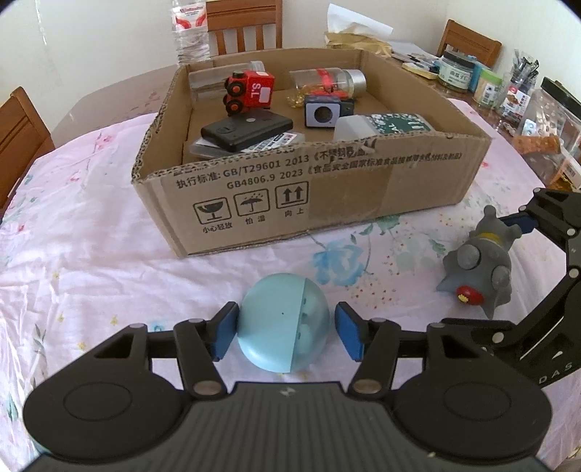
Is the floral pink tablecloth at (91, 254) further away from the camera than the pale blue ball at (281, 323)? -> Yes
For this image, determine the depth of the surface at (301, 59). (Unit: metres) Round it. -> 0.30m
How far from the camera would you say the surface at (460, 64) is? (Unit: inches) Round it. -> 14in
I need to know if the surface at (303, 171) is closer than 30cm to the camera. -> Yes
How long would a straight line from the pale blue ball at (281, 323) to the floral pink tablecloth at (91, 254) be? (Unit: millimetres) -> 172mm
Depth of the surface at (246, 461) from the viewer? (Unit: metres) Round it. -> 0.04m
